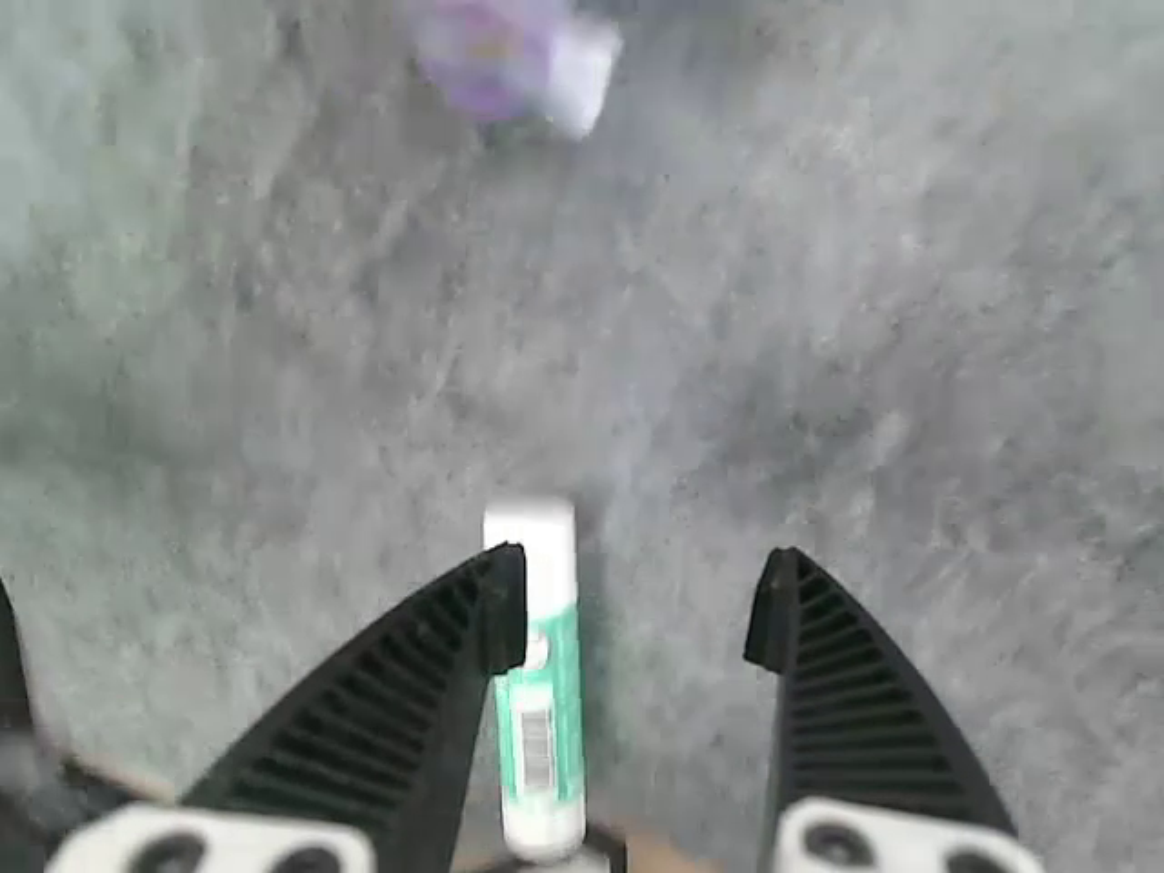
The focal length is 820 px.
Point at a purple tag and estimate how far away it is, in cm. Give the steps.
Location: (511, 44)
Opposite edges: (413, 36), (609, 77)
Apparent size = √((609 − 413)² + (77 − 36)²) = 200 px
Actual size ≈ 4.2 cm
Depth = focal length × actual size ÷ apparent size = 820 × 4.2 ÷ 200 = 17.2 cm
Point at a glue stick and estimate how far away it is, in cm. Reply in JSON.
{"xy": [531, 730], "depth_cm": 17.9}
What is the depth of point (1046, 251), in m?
0.178
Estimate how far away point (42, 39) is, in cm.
17.5
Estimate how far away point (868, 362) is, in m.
0.182
